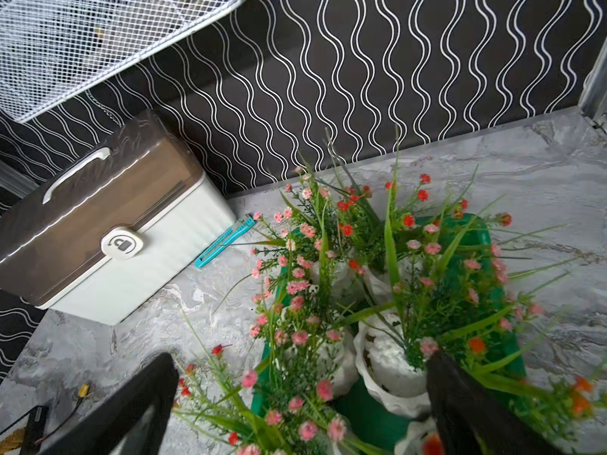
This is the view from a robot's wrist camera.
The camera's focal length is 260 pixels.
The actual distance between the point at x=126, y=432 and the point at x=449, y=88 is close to 523 millimeters.
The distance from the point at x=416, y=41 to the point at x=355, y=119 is 140 millimeters.
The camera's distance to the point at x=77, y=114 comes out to 518 millimeters.
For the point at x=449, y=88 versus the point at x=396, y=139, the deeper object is the point at x=396, y=139.
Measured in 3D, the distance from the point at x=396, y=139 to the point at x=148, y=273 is 526 millimeters.
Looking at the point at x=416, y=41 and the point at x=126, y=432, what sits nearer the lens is the point at x=126, y=432.
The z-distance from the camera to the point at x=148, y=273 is 481 millimeters.
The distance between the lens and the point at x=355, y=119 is 471 millimeters.
